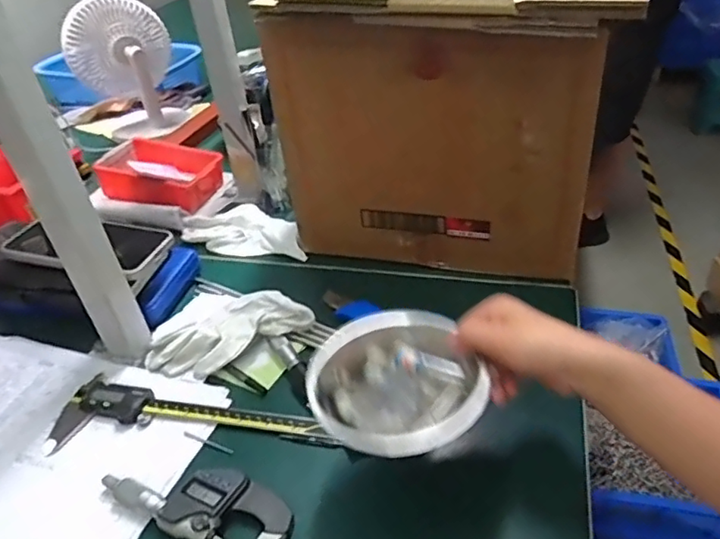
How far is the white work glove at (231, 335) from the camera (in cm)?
57.3
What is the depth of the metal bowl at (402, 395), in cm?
41.5
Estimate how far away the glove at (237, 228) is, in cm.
74.1
